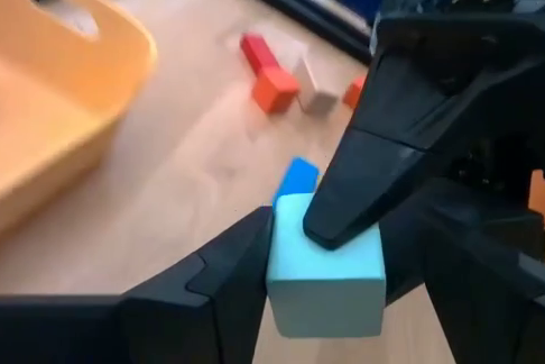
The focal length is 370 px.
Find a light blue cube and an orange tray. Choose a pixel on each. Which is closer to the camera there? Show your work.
Light blue cube: at (324, 283), depth ~ 9.0 cm
Orange tray: at (59, 78), depth ~ 22.8 cm
Comparison: 9.0 < 22.8
Answer: light blue cube
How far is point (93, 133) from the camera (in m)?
0.188
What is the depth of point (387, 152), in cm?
10.4
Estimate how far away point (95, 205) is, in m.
0.213
